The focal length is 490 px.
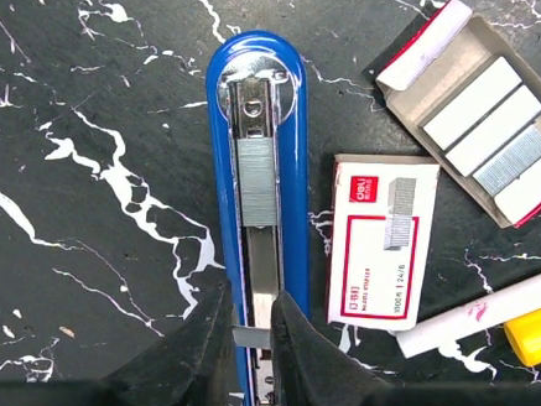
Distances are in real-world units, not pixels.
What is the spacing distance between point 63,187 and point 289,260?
98 millimetres

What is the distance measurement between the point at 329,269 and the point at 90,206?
0.334 feet

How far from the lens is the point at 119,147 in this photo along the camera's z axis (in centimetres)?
19.4

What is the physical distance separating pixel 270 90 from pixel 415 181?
62 millimetres

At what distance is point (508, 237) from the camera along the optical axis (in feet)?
0.656

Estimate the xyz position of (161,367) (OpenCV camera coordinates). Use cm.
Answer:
(-1.9, 2.8, 8.2)

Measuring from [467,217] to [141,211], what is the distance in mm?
133

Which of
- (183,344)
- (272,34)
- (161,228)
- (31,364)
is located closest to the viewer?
(183,344)

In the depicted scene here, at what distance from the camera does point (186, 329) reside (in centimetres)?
10.2

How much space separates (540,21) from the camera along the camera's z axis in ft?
0.582

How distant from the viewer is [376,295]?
19.0cm

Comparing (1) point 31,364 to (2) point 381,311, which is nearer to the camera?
(2) point 381,311

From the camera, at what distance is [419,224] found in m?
0.183

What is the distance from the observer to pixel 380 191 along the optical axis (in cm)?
17.9

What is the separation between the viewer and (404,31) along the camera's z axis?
179 millimetres

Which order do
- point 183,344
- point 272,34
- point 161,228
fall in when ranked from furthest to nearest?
1. point 161,228
2. point 272,34
3. point 183,344

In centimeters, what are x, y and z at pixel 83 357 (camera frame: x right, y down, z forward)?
(-8.8, 7.3, 22.2)

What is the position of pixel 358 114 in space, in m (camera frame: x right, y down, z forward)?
(0.033, -0.033, 0.188)

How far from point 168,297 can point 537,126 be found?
0.162 m

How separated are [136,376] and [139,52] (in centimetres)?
13.9

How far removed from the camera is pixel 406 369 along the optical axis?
0.220 meters

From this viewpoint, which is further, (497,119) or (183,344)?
(497,119)

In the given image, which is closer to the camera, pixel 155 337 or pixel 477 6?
pixel 477 6
